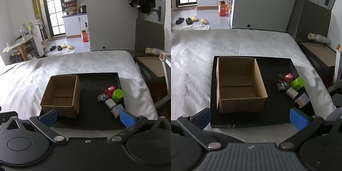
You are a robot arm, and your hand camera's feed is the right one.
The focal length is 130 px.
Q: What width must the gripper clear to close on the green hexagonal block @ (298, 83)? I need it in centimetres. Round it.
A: roughly 5 centimetres
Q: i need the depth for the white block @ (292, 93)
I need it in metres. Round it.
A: 0.52 metres from the camera.
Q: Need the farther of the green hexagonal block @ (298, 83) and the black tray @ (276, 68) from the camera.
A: The black tray is deeper.
